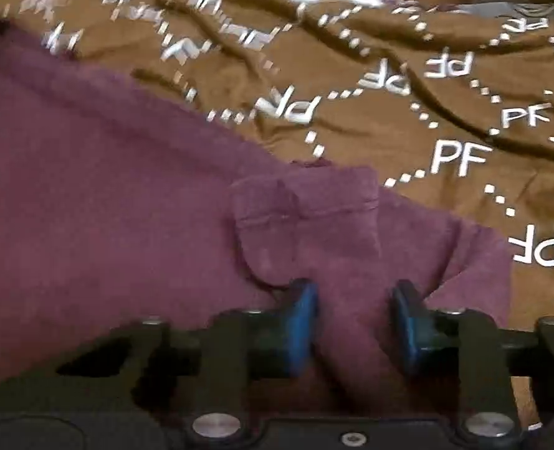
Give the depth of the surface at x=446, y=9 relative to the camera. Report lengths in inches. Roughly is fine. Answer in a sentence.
The camera sees the surface at x=446, y=9 at a depth of 15 inches.
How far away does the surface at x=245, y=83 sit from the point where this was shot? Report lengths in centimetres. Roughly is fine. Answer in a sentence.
The surface at x=245, y=83 has a depth from the camera of 26 centimetres.
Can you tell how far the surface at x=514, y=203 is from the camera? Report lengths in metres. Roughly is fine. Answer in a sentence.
The distance between the lens and the surface at x=514, y=203 is 0.21 metres.
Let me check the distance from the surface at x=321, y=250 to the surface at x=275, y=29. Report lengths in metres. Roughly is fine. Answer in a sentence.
A straight line from the surface at x=321, y=250 to the surface at x=275, y=29 would be 0.20 metres long.
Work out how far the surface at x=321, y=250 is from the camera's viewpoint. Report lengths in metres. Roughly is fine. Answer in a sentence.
From the viewpoint of this photo, the surface at x=321, y=250 is 0.16 metres away.
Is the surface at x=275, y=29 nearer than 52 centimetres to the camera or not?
yes
